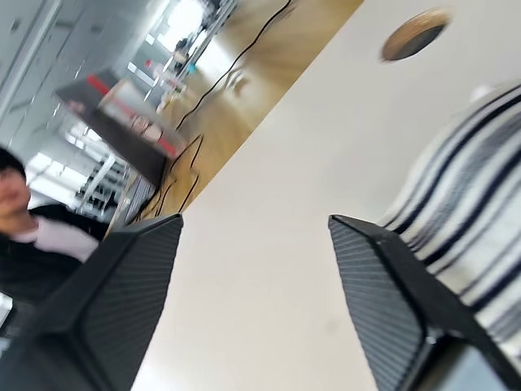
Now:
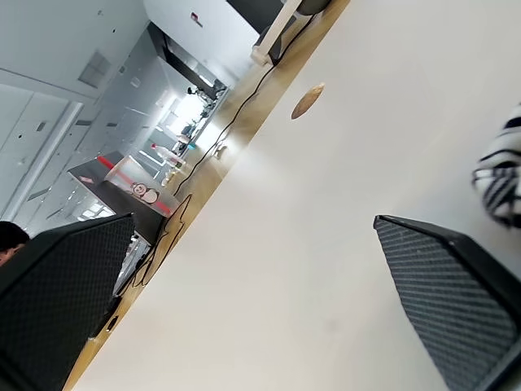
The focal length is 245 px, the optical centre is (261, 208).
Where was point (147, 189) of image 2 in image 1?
[149, 124]
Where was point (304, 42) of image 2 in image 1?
out of view
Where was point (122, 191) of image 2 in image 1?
[120, 125]
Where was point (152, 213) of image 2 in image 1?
[155, 152]
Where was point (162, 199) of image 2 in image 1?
[166, 137]
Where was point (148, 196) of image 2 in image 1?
[150, 134]
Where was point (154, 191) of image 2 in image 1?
[157, 128]
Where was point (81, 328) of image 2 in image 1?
on the gripper
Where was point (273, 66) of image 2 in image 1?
out of view
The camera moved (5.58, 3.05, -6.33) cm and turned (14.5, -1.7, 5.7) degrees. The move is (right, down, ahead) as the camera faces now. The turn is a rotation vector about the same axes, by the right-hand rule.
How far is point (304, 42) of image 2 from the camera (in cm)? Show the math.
Same point in image 1: out of view, so can't triangulate
Depth by eye ≈ 50.4 cm
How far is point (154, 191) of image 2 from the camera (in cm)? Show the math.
Same point in image 1: (157, 128)
Lens distortion: small
Corrected for the turn = (157, 128) rotated by (-14.5, 1.7, -5.7) degrees = (166, 203)
Disparity in x = 166 - 154 = 12 px
Pixels from centre = 166 - 261 = -95 px
Depth = (focal length · move right - pixels from centre · move ahead) / disparity = (245 · 5.58 - (-95) · (-6.33)) / 12 = (1367.1 - 601.35) / 12 = 765.75 / 12 = 63.8 cm
